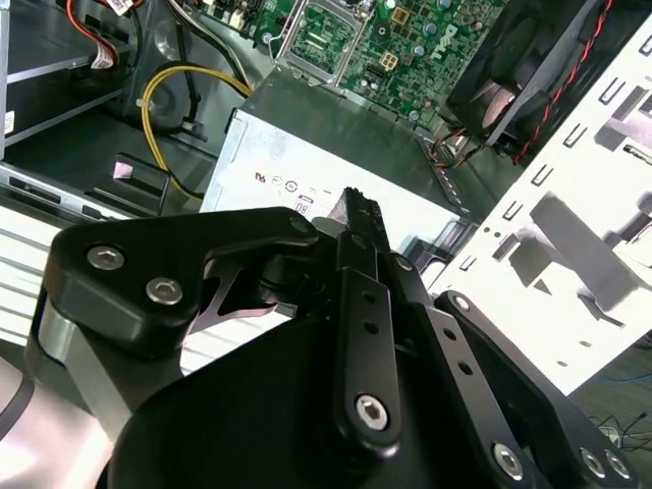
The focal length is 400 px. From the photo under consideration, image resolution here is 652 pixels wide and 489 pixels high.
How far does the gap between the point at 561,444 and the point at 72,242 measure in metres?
0.101

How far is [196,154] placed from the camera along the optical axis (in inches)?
14.12

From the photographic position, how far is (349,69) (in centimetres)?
31.8

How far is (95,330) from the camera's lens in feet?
0.236

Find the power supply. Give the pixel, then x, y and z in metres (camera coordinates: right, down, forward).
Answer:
(336,163), at (0.006, -0.041, 0.211)

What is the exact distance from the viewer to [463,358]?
0.272 ft

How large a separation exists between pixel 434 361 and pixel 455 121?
0.833 ft

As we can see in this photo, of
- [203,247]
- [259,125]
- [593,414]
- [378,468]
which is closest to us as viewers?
[378,468]

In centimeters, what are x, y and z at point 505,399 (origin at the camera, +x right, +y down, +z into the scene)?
(4.1, 3.6, 9.2)

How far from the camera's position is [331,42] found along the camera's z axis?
0.308 m

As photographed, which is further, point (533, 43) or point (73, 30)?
point (73, 30)

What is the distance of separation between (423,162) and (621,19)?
5.21 inches

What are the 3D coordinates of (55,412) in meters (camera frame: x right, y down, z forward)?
(-0.268, 0.169, 0.395)

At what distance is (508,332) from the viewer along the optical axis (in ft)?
1.587

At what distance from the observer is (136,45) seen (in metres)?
0.319

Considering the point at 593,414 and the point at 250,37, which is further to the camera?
the point at 593,414

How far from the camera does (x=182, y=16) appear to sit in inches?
11.69

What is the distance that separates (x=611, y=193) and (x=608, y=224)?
3.5cm
